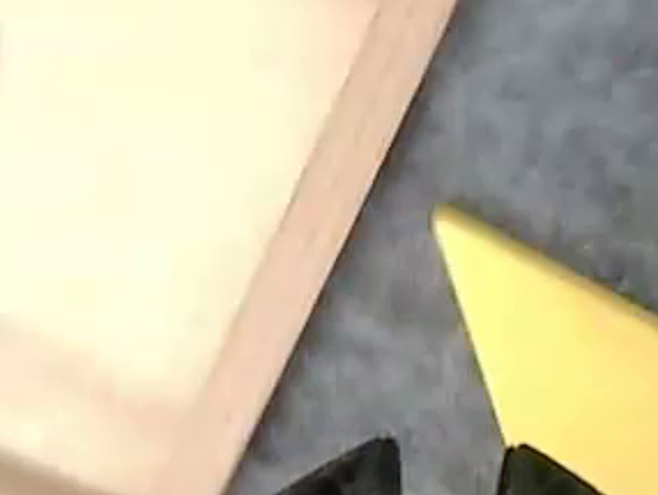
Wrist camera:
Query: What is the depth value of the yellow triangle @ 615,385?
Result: 167 millimeters.
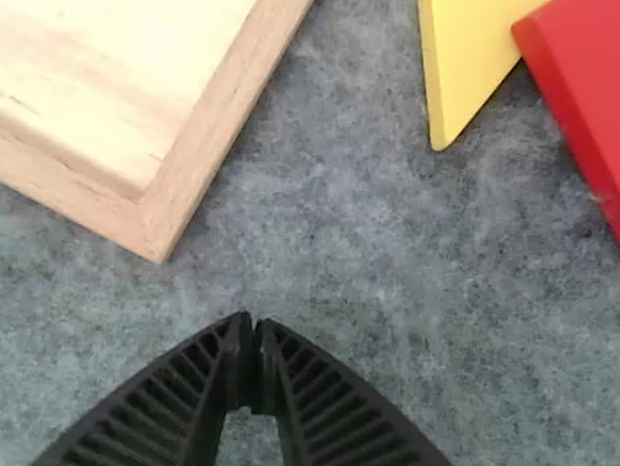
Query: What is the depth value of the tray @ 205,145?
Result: 133 millimeters.
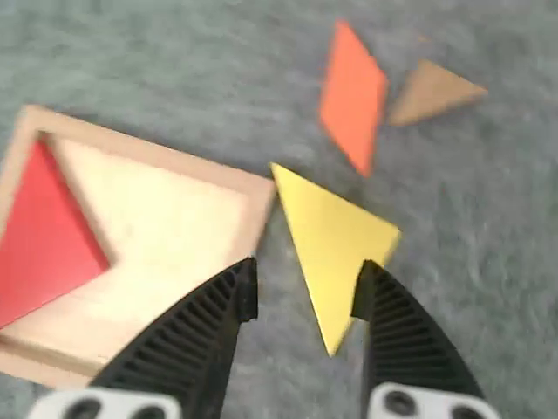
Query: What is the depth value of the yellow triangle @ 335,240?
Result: 185 millimeters.
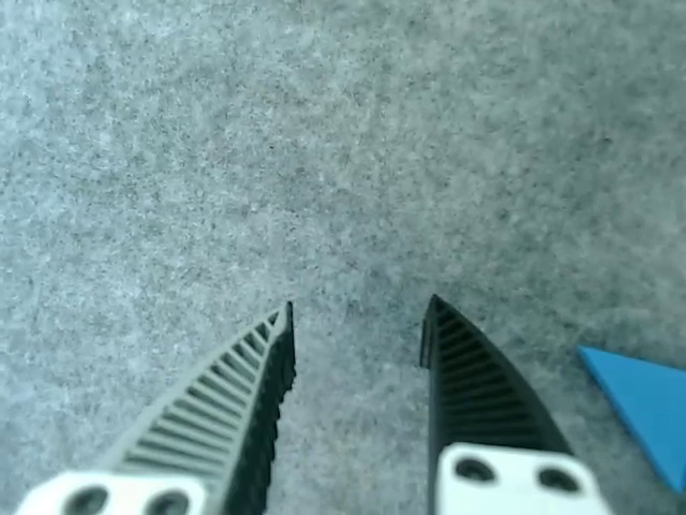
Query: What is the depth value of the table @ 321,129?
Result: 140 millimeters.
